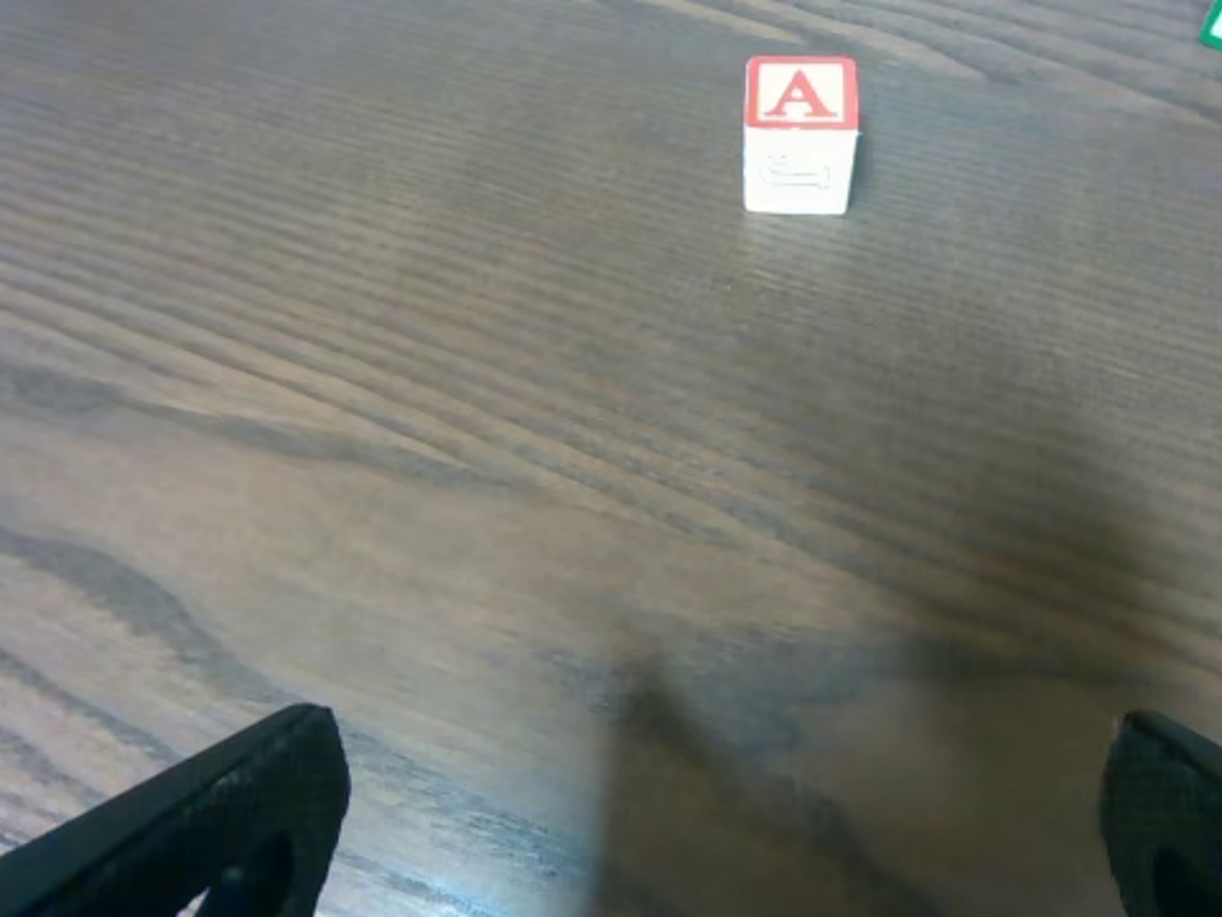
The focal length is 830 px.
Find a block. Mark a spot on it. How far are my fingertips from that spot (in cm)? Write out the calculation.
Where the fingertips would meet: pixel (706, 752), depth ≈ 9.5 cm
Block: pixel (798, 87), depth ≈ 22.2 cm
Forward = object depth - fingertip depth = 22.2 - 9.5 = 12.7 cm
Right of the fingertips ≈ 2.3 cm
Down from the fingertips ≈ -13.4 cm
Distance = sqrt(forward^2 + right^2 + down^2) = sqrt(12.7^2 + 2.3^2 + (-13.4)^2) = 18.6 cm
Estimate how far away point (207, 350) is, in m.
0.224
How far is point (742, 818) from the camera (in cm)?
16.8
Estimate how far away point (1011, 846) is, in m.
0.164
